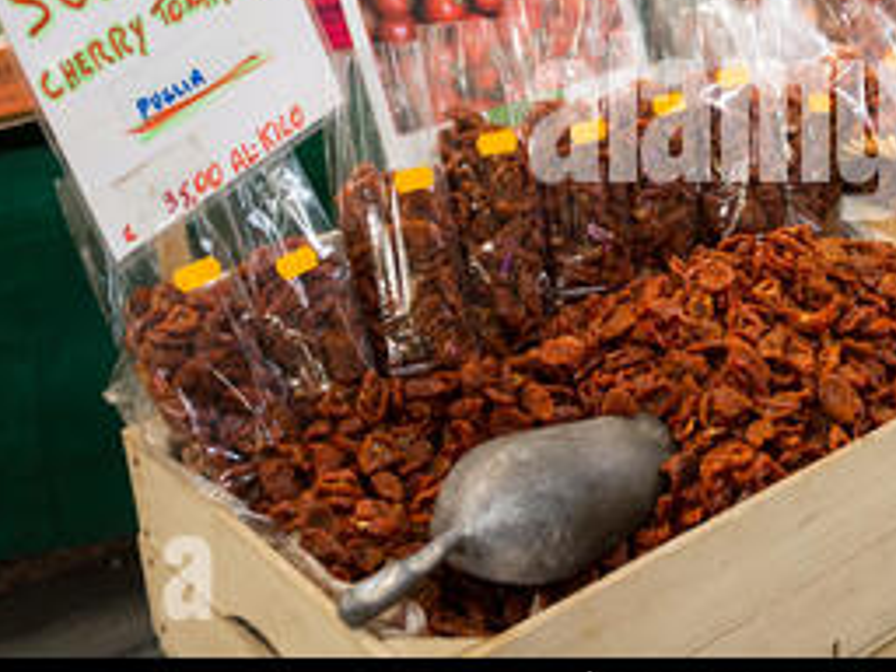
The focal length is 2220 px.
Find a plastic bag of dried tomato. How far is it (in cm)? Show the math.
Pixel: (491, 176)
Edge pixels: (474, 22), (512, 348)
Apparent span = √((512 − 474)² + (348 − 22)²) = 328 px
Real span ≈ 22.3 cm
Depth = focal length × real span / apparent span = 2220 × 22.3 / 328 = 150.9 cm
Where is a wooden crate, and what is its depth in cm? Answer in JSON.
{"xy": [782, 544], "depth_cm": 133.3}
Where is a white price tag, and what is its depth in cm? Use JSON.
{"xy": [166, 47], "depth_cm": 145.9}
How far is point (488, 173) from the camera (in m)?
1.50
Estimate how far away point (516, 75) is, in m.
1.61
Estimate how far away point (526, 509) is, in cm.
128.5
